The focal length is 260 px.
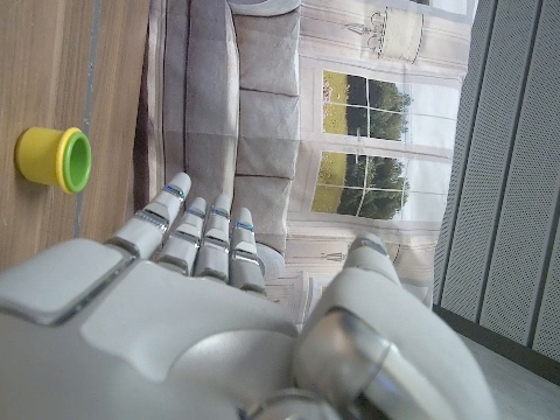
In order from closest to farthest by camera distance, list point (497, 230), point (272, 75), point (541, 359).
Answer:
point (272, 75)
point (541, 359)
point (497, 230)

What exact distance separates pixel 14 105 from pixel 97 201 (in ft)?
0.68

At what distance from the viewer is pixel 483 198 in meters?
1.33

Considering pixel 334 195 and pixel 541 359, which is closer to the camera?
pixel 334 195

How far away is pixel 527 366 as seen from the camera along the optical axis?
1.14 metres

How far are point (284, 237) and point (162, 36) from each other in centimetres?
50.4

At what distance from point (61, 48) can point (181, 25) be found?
1.290 ft

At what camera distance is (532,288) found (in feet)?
3.77

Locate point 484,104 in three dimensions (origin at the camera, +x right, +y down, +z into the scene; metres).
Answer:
(0.996, -0.475, 1.379)

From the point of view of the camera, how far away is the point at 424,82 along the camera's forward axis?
73.9 centimetres

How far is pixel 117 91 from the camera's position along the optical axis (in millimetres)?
405

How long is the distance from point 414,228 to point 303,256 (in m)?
0.33

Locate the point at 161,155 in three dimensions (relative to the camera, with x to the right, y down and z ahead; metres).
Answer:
(-0.269, -0.113, 0.568)

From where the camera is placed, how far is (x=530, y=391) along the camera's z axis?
0.97 meters

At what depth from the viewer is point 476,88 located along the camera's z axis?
1.42 meters

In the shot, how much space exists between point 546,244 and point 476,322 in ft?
1.44

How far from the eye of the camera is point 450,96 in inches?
29.79

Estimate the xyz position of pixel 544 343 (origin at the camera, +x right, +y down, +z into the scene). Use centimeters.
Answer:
(103.9, 49.2, 110.3)

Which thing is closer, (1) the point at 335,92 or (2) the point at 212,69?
(2) the point at 212,69

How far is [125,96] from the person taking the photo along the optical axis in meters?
0.45

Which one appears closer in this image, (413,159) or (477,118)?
(413,159)

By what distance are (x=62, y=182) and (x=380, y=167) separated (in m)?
0.66

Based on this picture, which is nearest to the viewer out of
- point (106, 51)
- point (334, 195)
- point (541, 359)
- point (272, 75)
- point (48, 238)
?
point (48, 238)
